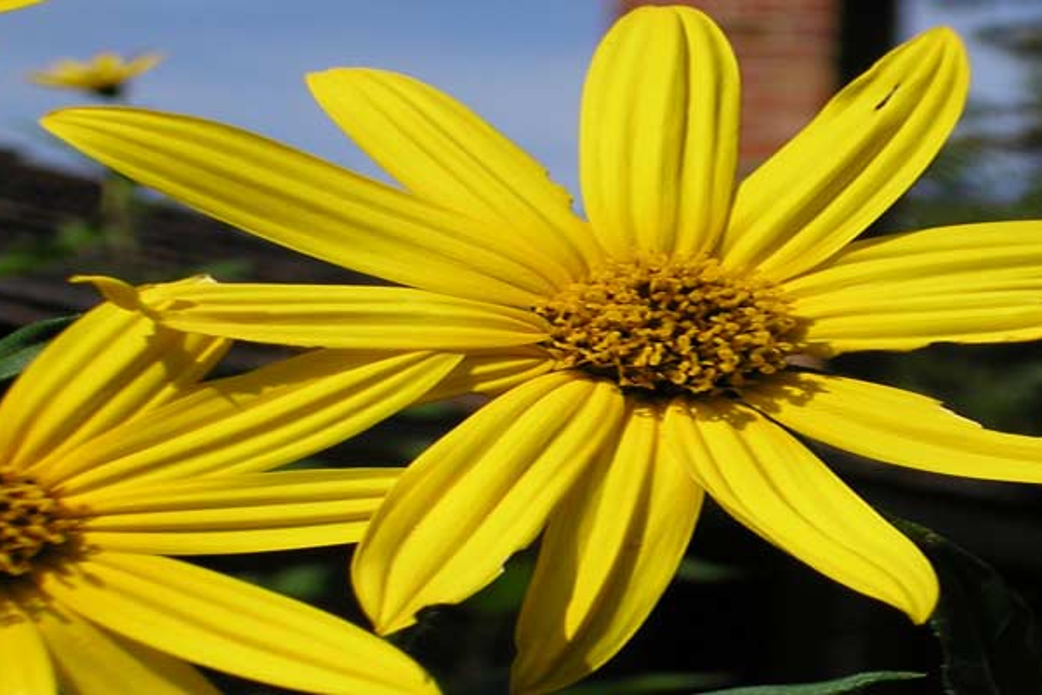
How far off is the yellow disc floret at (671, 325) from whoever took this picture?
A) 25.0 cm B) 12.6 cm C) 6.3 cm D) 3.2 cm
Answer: A
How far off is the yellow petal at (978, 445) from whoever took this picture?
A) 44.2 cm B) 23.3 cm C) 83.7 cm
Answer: B
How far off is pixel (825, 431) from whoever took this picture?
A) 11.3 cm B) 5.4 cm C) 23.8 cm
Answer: C
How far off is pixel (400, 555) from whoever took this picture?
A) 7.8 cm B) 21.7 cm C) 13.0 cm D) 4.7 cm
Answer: B
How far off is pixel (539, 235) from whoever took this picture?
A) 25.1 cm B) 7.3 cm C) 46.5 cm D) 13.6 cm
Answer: A
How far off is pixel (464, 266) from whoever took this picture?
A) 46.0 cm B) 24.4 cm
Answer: B
